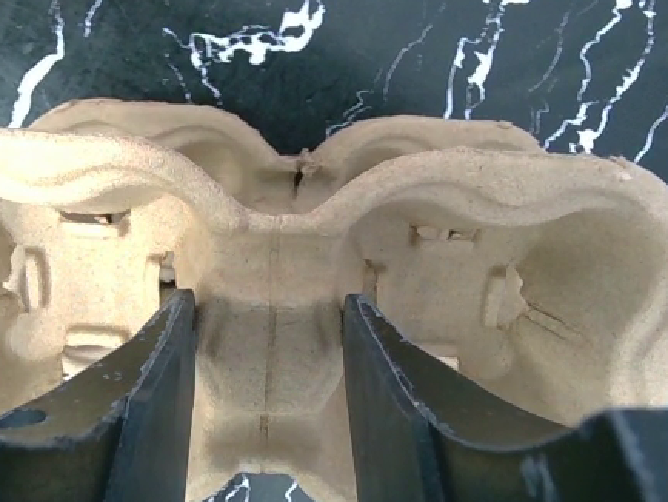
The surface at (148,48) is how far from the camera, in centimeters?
Close to 27.0 centimeters.

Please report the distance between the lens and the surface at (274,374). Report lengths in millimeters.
It's roughly 148 millimeters from the lens.

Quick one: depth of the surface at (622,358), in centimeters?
It's roughly 15.5 centimeters from the lens.

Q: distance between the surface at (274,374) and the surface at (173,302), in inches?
They're about 1.3 inches apart.

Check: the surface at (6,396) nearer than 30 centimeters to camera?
Yep

